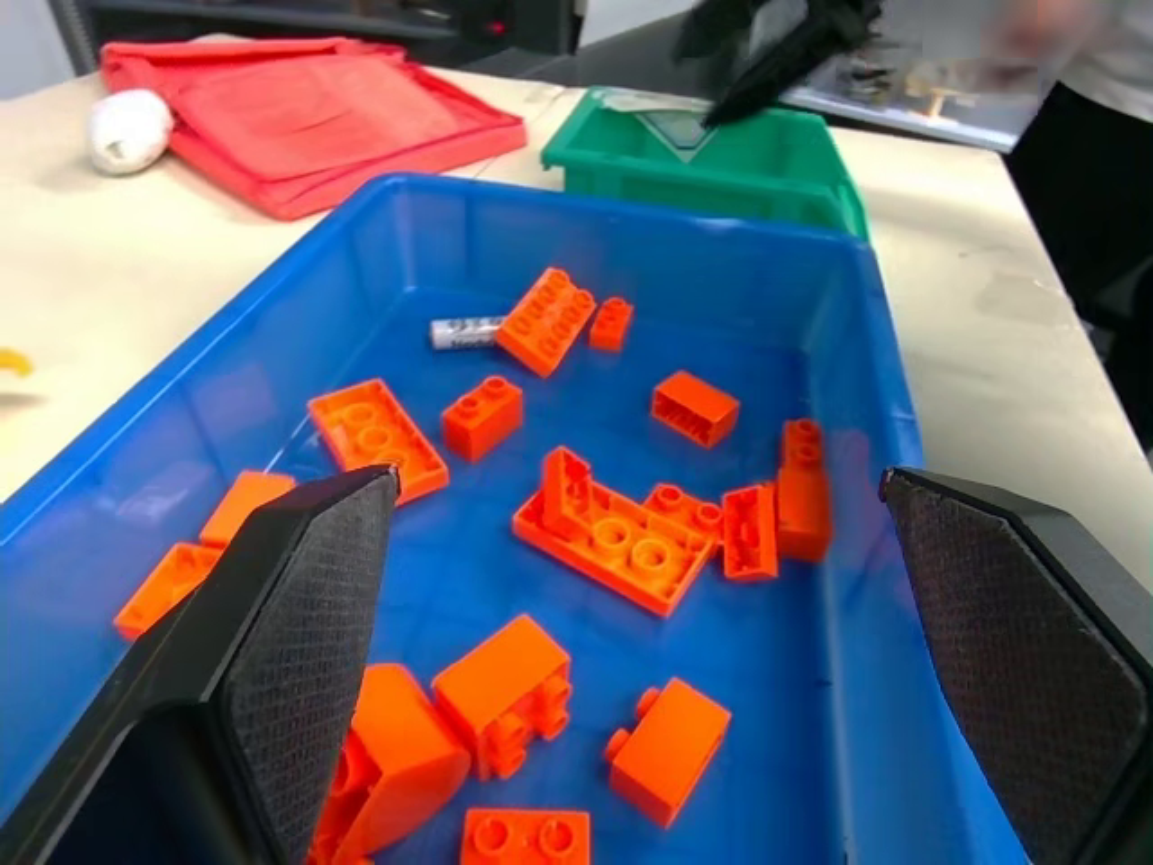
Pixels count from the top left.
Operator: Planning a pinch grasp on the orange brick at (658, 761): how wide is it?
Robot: 1.9 cm
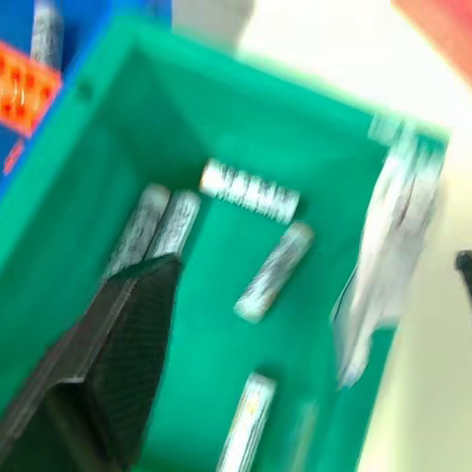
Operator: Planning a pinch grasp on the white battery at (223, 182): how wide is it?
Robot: 1.7 cm
